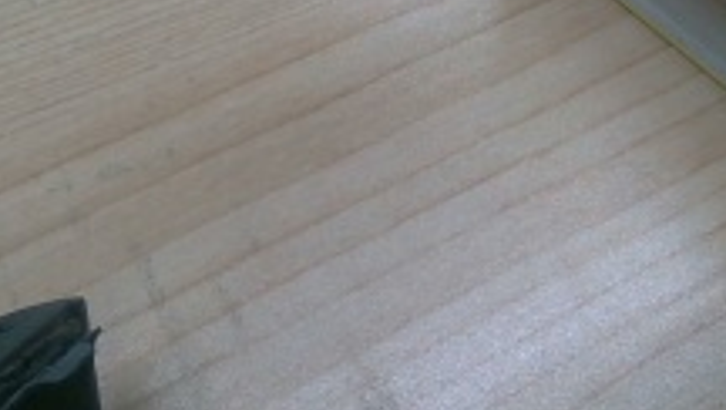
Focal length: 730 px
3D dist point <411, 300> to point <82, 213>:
2.1 inches
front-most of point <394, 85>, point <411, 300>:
Point <411, 300>
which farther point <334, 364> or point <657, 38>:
Point <657, 38>
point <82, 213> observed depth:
4.6 inches
